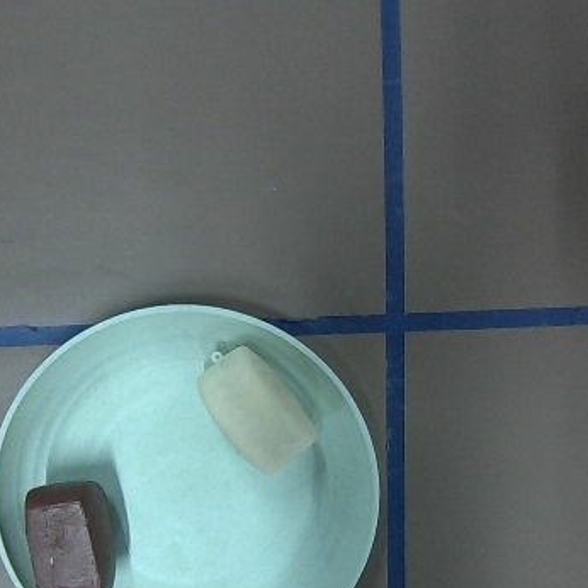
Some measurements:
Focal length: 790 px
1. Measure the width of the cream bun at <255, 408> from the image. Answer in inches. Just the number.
1.6
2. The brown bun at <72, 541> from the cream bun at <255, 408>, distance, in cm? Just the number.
11.1
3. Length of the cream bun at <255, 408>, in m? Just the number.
0.069
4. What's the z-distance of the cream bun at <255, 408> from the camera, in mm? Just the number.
390
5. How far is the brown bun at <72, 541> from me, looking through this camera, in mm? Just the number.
388
